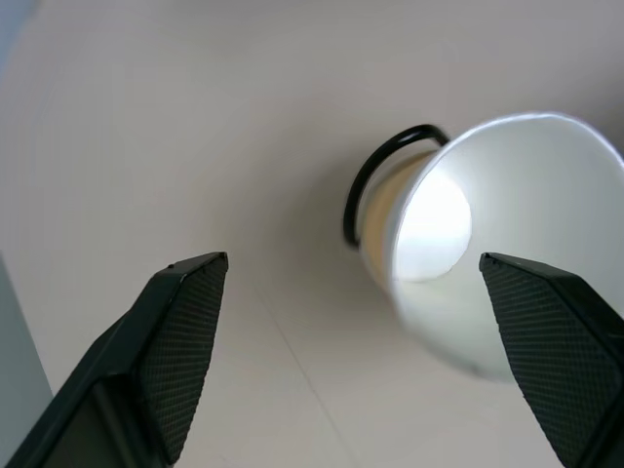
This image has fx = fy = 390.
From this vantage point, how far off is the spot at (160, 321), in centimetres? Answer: 6.3cm
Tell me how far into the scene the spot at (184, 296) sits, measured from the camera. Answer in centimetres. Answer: 7.3cm
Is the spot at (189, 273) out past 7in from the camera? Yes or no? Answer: no
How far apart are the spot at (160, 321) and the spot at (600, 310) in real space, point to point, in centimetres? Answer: 7.6cm
